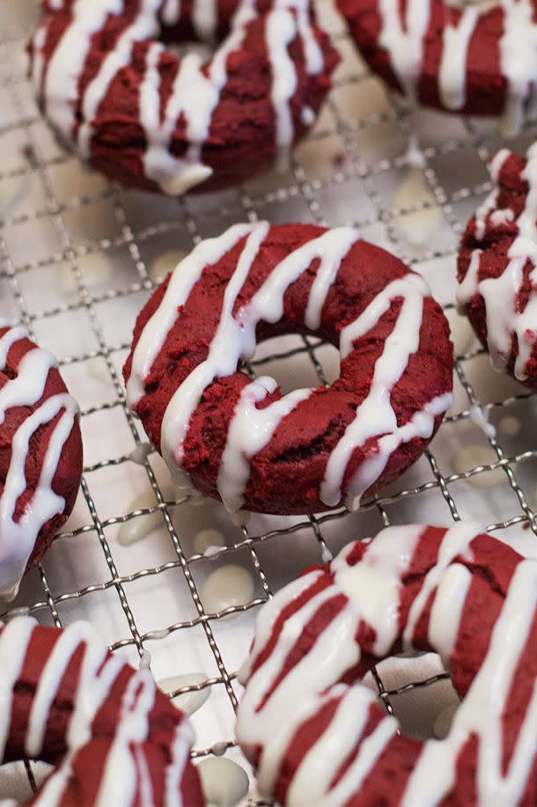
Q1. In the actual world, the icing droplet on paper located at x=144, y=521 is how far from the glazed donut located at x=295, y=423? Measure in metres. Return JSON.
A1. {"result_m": 0.06}

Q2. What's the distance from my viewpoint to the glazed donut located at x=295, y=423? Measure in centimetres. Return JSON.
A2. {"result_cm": 37}

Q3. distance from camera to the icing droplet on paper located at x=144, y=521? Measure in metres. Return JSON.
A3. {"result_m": 0.40}

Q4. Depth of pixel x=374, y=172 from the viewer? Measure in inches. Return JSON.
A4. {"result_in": 18}

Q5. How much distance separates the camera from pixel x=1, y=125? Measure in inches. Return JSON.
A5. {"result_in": 19}

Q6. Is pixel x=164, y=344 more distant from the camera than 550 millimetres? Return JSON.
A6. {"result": false}

